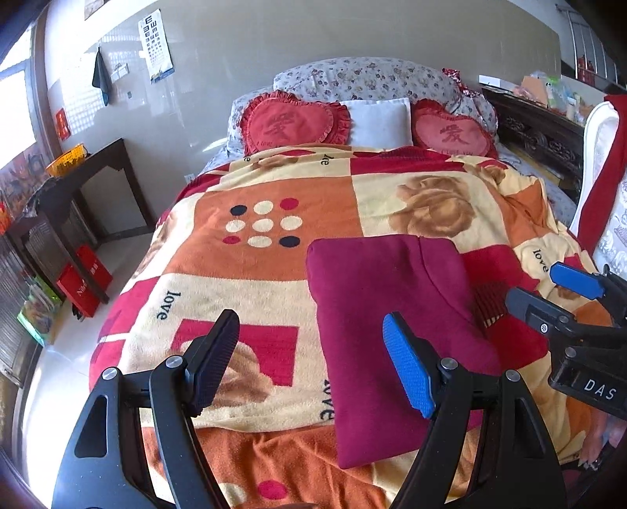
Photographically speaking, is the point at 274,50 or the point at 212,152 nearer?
the point at 274,50

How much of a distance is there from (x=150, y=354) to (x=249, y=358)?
14.7 centimetres

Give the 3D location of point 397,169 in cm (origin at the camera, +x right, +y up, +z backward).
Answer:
(19.5, 19.3, -48.6)

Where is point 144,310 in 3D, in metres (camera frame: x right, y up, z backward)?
(-0.263, -0.086, -0.311)

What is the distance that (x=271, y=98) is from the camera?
0.86 metres

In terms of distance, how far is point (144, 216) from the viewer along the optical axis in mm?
1571

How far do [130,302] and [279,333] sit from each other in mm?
287

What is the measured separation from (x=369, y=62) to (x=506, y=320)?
43.30 inches

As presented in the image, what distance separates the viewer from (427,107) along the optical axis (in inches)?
32.88

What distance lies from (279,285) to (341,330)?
0.15m

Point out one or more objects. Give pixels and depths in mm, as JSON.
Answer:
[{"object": "maroon garment", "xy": [363, 326], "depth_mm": 217}]

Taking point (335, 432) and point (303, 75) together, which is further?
point (303, 75)

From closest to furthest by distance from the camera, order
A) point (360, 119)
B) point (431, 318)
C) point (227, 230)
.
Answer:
point (431, 318)
point (227, 230)
point (360, 119)

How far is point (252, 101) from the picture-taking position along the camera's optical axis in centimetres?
88.8

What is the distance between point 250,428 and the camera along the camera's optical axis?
19.9 centimetres

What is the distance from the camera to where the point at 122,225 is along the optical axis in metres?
1.64

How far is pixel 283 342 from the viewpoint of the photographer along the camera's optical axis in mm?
281

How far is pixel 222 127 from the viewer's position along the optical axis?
48.47 inches
